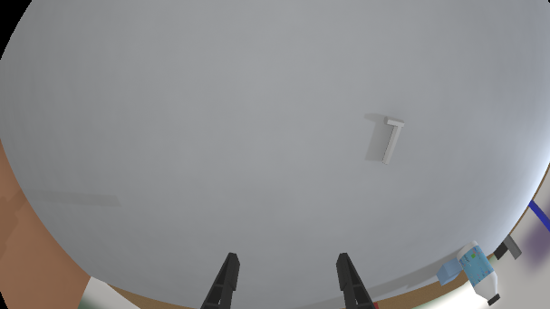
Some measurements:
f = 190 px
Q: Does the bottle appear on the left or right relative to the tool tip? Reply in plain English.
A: Confirmed: right.
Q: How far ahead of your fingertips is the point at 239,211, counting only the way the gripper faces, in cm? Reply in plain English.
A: About 6.1 cm, forward only.
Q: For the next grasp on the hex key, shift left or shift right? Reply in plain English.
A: Right, as far as I can tell.
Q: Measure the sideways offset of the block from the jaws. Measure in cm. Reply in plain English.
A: 35.8 cm right or so.
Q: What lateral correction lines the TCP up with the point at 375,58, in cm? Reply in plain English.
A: About 6.1 cm right.
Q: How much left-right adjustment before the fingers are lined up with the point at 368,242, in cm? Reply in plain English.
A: 10.1 cm right, approximately.
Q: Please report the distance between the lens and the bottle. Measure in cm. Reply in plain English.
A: The camera is 22.4 cm from the bottle.
